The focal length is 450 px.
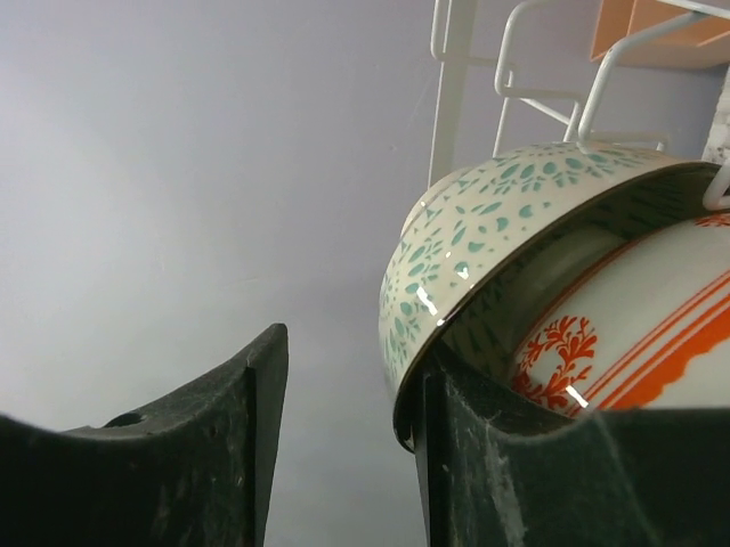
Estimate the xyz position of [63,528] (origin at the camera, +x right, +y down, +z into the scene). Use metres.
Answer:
(-0.029, 0.024, 0.043)

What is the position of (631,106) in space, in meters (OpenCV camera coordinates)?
(0.230, -0.147, 0.386)

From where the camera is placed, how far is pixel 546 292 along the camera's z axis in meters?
0.114

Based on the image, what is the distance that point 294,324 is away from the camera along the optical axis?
0.503 m

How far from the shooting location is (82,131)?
0.474 metres

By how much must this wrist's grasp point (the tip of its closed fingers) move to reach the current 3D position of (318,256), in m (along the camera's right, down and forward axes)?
(-0.044, -0.038, 0.326)

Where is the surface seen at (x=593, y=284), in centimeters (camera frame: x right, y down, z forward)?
(5.0, 0.2, 9.8)

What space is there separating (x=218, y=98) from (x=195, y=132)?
0.043 meters

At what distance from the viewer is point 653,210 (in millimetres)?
113

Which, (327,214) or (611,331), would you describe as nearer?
(611,331)

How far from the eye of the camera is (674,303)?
3.19 inches

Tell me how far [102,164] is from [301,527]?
50.8 cm

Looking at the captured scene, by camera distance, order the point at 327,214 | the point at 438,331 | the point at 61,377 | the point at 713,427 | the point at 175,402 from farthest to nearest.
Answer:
1. the point at 61,377
2. the point at 327,214
3. the point at 438,331
4. the point at 175,402
5. the point at 713,427

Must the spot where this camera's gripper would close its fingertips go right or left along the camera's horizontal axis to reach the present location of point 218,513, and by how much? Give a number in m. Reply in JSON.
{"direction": "left", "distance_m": 0.019}

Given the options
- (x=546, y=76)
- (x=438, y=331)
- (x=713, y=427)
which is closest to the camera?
(x=713, y=427)

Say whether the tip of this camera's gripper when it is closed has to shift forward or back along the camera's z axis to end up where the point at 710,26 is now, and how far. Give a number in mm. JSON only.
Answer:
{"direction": "forward", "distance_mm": 141}

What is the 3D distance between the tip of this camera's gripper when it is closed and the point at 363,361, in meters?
0.360

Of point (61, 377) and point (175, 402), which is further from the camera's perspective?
point (61, 377)

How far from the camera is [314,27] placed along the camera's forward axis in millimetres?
410

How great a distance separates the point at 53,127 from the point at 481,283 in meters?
0.547

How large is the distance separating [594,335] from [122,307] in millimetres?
561

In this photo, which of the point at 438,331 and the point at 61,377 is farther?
the point at 61,377

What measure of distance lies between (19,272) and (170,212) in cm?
22.8

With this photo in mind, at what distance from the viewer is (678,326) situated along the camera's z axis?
0.255 ft

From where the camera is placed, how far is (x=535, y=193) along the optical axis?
0.104 metres

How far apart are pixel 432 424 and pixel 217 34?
44.6 centimetres

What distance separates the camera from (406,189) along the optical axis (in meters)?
0.439
